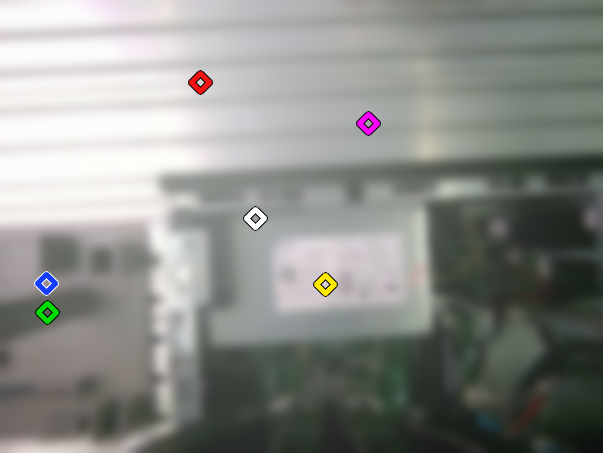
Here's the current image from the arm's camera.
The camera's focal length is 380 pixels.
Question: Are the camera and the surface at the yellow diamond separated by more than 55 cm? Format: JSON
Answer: {"result": false}

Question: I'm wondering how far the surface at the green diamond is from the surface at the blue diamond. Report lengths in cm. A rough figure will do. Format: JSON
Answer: {"result_cm": 7}

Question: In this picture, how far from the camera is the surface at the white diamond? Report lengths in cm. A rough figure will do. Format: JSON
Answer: {"result_cm": 22}

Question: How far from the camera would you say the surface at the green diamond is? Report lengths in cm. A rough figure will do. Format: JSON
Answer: {"result_cm": 32}

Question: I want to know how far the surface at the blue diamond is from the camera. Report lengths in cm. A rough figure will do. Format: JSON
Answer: {"result_cm": 37}

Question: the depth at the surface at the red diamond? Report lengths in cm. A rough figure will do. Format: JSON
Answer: {"result_cm": 39}

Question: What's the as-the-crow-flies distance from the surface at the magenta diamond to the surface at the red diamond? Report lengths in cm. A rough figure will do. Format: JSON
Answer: {"result_cm": 18}

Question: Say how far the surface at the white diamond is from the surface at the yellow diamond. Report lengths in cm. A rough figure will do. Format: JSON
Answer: {"result_cm": 6}

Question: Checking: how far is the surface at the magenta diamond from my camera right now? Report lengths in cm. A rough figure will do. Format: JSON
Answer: {"result_cm": 39}

